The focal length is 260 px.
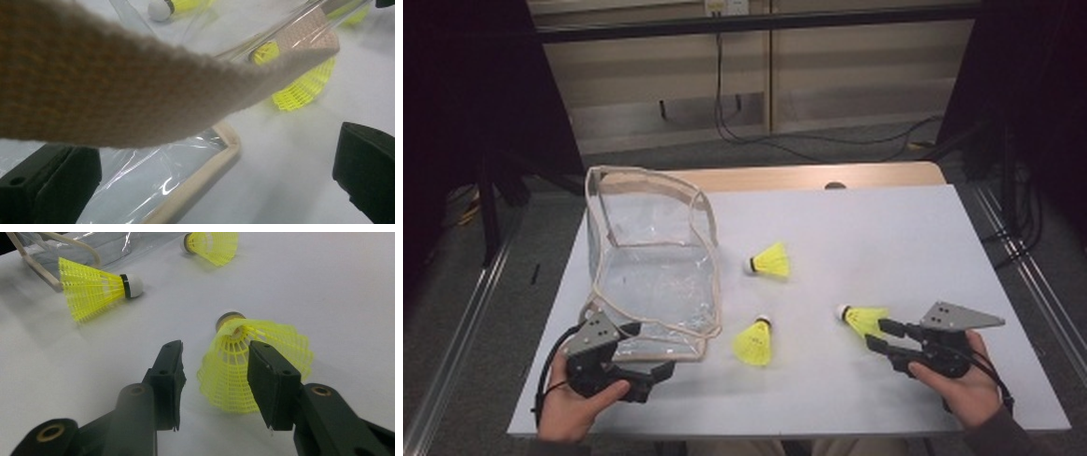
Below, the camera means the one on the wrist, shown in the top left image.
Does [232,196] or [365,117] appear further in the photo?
[365,117]

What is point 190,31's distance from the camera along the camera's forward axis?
0.292 m

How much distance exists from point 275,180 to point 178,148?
0.232 feet

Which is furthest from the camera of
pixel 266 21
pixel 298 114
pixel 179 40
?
pixel 266 21

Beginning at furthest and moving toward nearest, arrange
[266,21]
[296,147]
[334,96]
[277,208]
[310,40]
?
[266,21] → [334,96] → [296,147] → [277,208] → [310,40]

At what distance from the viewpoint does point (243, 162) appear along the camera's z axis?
0.597ft

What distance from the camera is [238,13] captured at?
1.099 ft

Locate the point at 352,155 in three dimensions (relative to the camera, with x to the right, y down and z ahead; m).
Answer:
(0.050, 0.014, 0.083)

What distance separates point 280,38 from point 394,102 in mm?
189

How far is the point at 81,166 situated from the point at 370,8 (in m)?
0.467

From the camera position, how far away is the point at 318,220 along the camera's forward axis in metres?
0.161

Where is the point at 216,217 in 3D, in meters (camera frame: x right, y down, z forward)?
(0.011, 0.064, 0.153)

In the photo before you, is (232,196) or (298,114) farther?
(298,114)

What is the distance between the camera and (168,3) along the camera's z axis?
28.3 centimetres

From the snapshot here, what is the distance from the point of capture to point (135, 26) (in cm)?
28.6

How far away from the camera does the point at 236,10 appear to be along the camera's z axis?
0.341m

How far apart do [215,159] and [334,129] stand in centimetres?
11.4

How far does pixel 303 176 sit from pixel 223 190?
0.061m

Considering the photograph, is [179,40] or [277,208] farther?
[179,40]

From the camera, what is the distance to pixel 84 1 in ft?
0.999

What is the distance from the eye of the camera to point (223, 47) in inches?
10.96

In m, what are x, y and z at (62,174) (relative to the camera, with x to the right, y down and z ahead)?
(-0.035, 0.016, 0.065)

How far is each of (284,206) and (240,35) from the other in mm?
201
